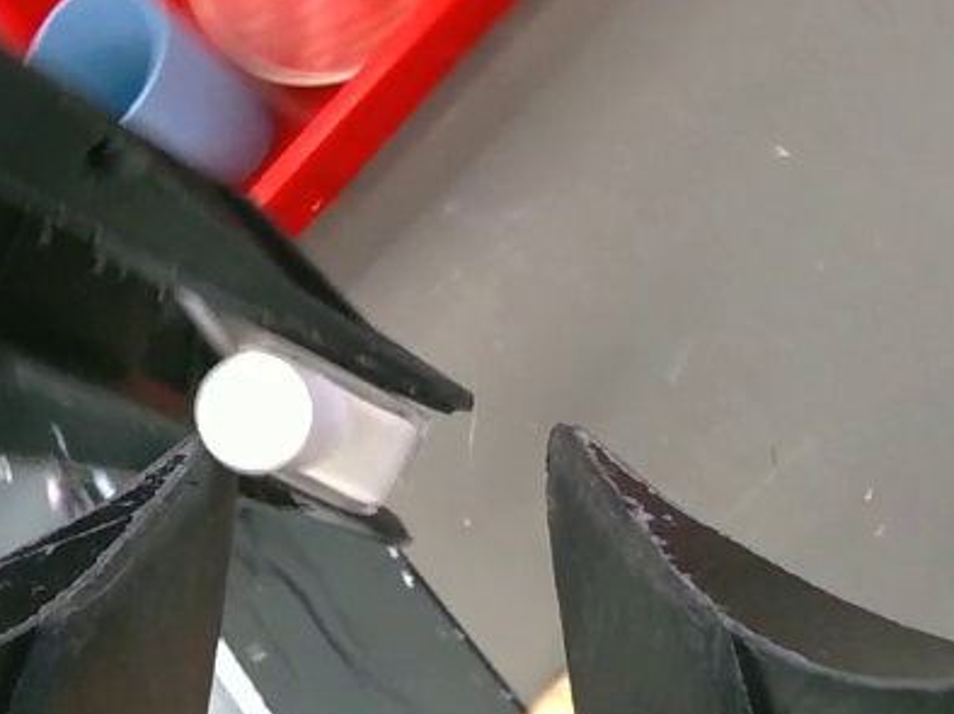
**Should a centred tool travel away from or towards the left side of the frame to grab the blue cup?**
towards

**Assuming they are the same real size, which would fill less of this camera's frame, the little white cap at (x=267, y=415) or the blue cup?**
the blue cup

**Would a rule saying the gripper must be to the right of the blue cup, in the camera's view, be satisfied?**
yes

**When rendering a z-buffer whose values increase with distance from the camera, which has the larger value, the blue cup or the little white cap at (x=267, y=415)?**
the blue cup

